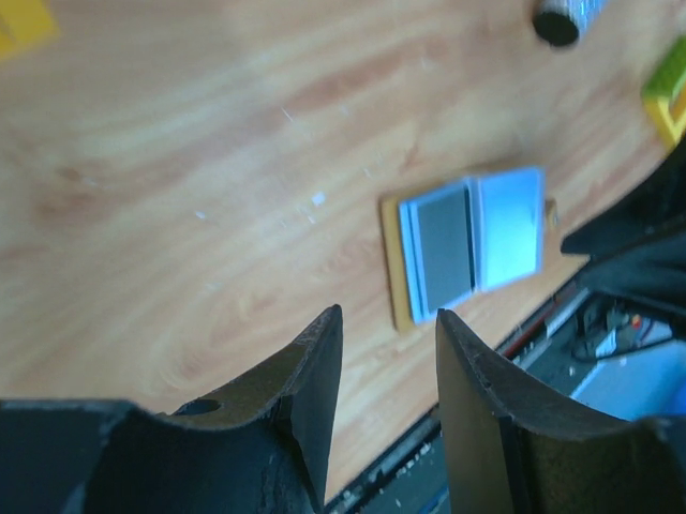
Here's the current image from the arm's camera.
Is point (344, 35) nearer to the camera than point (456, 179), or the other way round? point (344, 35)
In the actual world, point (456, 179) is how far from point (282, 197), in cm? A rough figure will do. Leave out the unit. 14
Depth to point (282, 197), please. Use cm. A rough figure will do. Leave out the unit. 27
